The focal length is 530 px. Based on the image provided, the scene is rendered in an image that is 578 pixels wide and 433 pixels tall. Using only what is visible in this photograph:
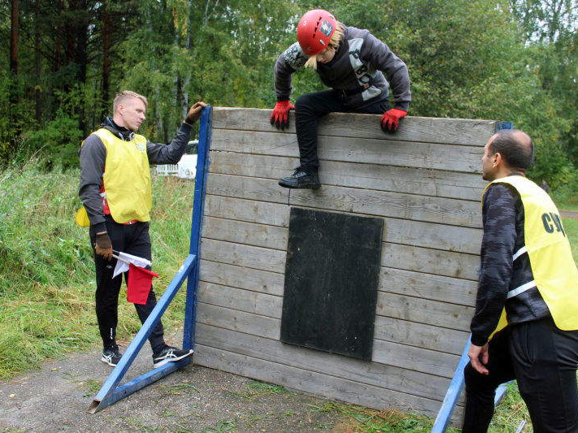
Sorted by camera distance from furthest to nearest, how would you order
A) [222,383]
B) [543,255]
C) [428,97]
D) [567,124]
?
1. [567,124]
2. [428,97]
3. [222,383]
4. [543,255]

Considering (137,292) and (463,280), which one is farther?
(137,292)

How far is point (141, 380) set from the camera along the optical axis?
3630mm

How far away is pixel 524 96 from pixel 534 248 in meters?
16.0

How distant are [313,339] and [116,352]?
163 centimetres

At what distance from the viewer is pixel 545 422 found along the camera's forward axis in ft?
6.85

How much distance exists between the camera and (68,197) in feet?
23.4

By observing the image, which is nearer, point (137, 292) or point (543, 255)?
point (543, 255)

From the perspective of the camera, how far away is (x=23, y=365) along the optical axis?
4.03 m

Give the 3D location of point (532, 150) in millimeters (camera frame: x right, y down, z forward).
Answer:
(1095, -297, 2376)

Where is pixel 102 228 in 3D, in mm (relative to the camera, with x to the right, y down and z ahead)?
(-1290, 84, 3657)

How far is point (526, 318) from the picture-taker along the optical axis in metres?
2.15

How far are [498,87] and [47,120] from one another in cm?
1791

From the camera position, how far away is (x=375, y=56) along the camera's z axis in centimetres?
329

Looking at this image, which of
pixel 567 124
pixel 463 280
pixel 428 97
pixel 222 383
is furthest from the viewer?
pixel 567 124

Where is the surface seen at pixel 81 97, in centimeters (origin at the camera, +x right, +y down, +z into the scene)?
(-767, -442, 1952)

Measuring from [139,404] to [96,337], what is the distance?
1477 mm

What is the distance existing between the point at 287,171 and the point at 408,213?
91 centimetres

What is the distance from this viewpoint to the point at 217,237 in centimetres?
404

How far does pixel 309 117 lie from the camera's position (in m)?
3.50

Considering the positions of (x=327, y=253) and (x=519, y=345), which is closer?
(x=519, y=345)

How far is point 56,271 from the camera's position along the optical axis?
5600 millimetres

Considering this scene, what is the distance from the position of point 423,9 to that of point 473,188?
12.6 metres
